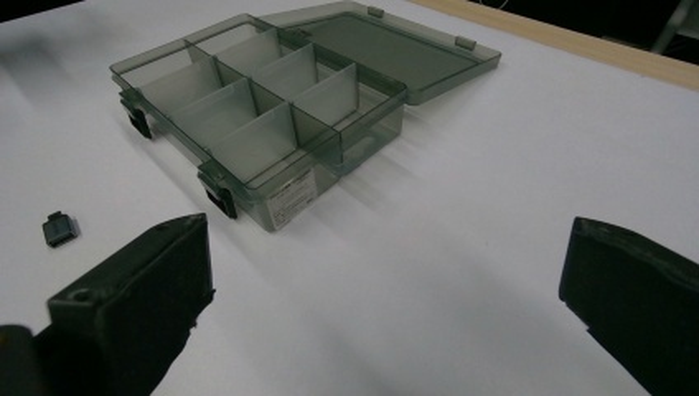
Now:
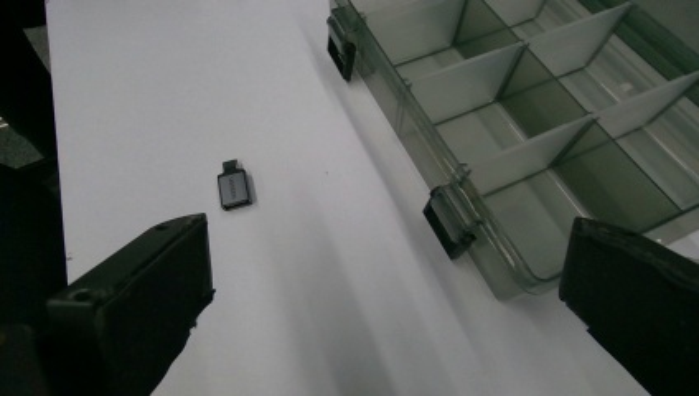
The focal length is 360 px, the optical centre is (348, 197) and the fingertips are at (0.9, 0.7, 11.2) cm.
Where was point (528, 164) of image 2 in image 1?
[272, 143]
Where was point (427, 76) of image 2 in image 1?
[183, 109]
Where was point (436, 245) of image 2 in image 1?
[223, 217]
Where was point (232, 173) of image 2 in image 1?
[55, 219]
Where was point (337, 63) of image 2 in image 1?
[139, 129]
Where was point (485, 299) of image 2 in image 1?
[262, 236]
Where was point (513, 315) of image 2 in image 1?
[283, 239]
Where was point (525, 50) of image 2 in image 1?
[250, 81]
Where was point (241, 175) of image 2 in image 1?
[63, 219]
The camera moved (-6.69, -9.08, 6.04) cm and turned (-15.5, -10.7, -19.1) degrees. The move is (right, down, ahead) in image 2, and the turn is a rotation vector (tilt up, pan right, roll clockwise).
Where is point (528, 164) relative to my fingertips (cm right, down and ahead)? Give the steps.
In image 1: (272, 143)
Lens distortion: small
Corrected for the turn = (272, 143) rotated by (15.5, 10.7, 19.1) degrees = (376, 27)
Parallax in x = 376 − 528 = -152 px
Pixels from centre = 376 − 348 = 28 px
Depth = (focal length × move right − pixels from centre × move ahead) ÷ parallax = (360 × (-6.69) − 28 × 6.04) ÷ (-152) = (-2408.4 − 169.12) ÷ (-152) = -2577.52 ÷ (-152) = 17.0 cm
Right of the camera = (x − centre x) × depth ÷ focal length = (528 − 348) × 17.0 ÷ 360 = 8.5 cm
Down from the camera = (y − centre y) × depth ÷ focal length = (164 − 197) × 17.0 ÷ 360 = -1.6 cm
Offset = (right, down, depth) − fingertips = (8.5, -1.6, 17.0) − (0.9, 0.7, 11.2) = (7.6, -2.3, 5.8) cm
Is that point where the fingertips would close? no
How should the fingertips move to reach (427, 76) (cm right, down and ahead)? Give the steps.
In image 1: (183, 109)
Lens distortion: small
Corrected for the turn = (183, 109) rotated by (15.5, 10.7, 19.1) degrees = (299, -38)
Parallax in x = 299 − 427 = -128 px
Pixels from centre = 299 − 348 = -49 px
Depth = (focal length × move right − pixels from centre × move ahead) ÷ parallax = (360 × (-6.69) − (-49) × 6.04) ÷ (-128) = (-2408.4 − (-295.96)) ÷ (-128) = -2112.44 ÷ (-128) = 16.5 cm
Right of the camera = (x − centre x) × depth ÷ focal length = (427 − 348) × 16.5 ÷ 360 = 3.6 cm
Down from the camera = (y − centre y) × depth ÷ focal length = (76 − 197) × 16.5 ÷ 360 = -5.5 cm
Offset = (right, down, depth) − fingertips = (3.6, -5.5, 16.5) − (0.9, 0.7, 11.2) = (2.7, -6.2, 5.3) cm
Is that point where the fingertips would close? no
